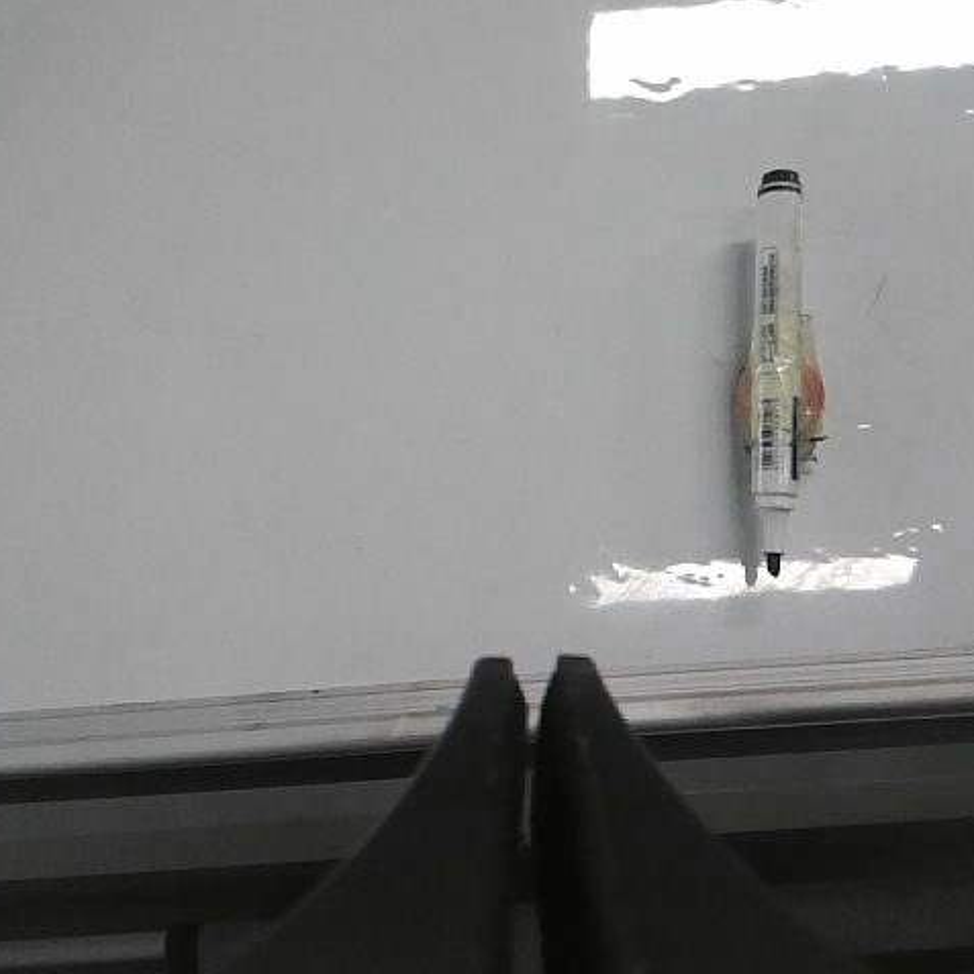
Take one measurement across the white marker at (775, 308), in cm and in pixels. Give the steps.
Real size ≈ 13.1 cm
Endpoints: (773, 172), (780, 560)
Size in the image = √((780 − 773)² + (560 − 172)²) = 388 px
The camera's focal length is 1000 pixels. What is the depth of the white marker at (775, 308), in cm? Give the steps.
Depth = focal length × real size / size in the image = 1000 × 13.1 / 388 = 33.8 cm
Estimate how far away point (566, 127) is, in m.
0.375
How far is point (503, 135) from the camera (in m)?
0.375
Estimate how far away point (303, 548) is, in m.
0.337
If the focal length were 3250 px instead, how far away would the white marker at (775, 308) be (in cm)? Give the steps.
Depth = focal length × real size / size in the image = 3250 × 13.1 / 388 = 109.7 cm
